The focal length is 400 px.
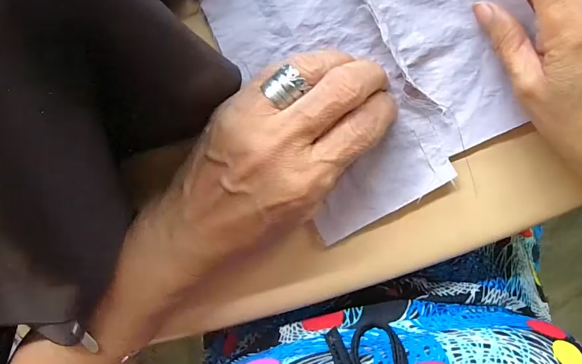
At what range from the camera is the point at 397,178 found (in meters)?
0.199

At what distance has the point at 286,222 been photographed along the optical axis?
16.9 cm

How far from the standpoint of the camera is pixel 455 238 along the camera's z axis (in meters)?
0.207

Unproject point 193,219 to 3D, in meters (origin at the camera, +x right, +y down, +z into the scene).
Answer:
(-0.044, 0.016, 0.174)

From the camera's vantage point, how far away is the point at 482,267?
26.0cm

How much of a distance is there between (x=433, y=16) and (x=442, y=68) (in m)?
0.028

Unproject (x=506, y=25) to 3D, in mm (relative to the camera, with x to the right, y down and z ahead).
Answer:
(96, -74, 154)

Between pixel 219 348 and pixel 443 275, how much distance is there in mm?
189

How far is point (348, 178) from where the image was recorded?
20.4 cm

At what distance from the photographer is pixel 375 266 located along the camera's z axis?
218 mm

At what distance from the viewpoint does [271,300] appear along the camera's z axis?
0.232m

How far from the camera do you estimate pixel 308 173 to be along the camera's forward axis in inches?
6.19

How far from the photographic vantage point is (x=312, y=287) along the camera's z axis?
0.226 m

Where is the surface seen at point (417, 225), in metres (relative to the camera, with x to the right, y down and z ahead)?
(0.068, 0.024, 0.207)
